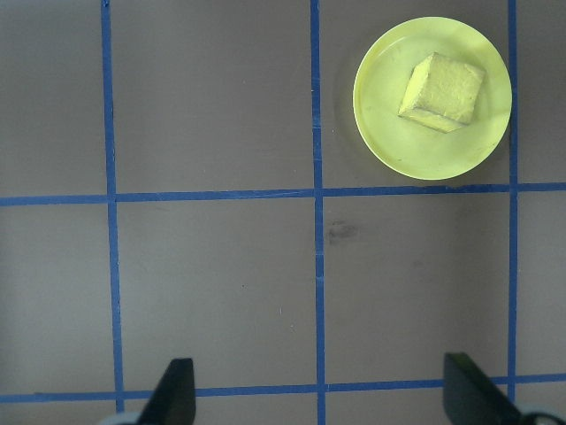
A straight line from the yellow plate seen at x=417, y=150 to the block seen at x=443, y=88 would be 8 centimeters long.
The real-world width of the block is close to 8 centimeters.
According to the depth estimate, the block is 42 centimeters from the camera.
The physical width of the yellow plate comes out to 18 centimeters.
